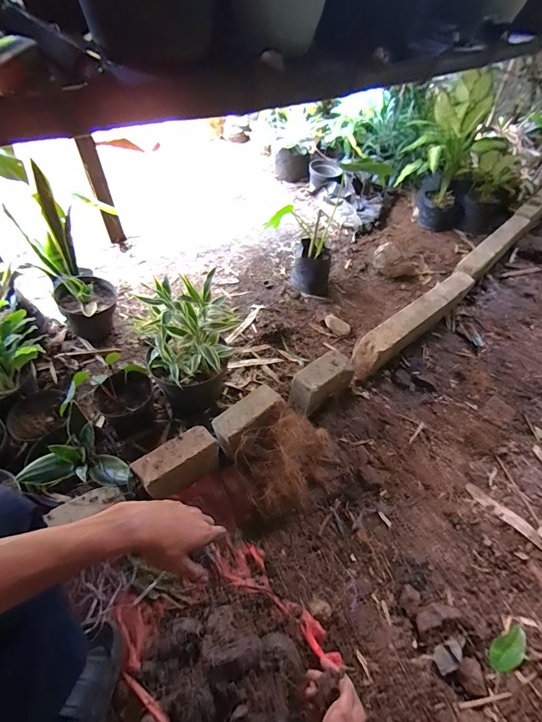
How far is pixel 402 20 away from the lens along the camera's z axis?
71.6 centimetres

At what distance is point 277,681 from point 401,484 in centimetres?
49.6

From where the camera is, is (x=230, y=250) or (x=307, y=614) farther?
(x=230, y=250)

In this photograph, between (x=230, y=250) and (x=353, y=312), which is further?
(x=230, y=250)

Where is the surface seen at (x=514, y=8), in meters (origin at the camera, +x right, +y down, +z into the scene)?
(0.636, -0.921, 0.904)

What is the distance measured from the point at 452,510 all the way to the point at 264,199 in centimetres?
192.8

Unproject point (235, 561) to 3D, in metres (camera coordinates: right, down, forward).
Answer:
(-0.075, 0.423, 0.728)

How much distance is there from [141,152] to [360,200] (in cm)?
148.9

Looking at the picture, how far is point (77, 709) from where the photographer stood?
21.07 inches

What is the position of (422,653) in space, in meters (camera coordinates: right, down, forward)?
(0.286, 0.551, 0.653)

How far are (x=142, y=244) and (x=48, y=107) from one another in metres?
1.156

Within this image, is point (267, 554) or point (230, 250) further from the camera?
point (230, 250)

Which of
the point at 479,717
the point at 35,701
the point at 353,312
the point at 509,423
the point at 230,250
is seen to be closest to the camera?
the point at 35,701

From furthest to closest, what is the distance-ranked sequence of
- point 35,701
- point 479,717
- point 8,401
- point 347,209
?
point 347,209 > point 8,401 > point 479,717 > point 35,701

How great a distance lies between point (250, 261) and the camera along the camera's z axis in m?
1.434

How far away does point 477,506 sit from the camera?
85.5cm

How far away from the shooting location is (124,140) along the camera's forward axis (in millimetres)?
2112

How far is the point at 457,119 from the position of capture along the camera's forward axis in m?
1.371

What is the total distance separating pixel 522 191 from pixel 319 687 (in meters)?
2.265

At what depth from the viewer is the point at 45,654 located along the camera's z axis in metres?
0.401

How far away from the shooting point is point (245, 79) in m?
0.554

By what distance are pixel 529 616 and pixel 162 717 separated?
0.709 m

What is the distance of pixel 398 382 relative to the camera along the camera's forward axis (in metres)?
1.077
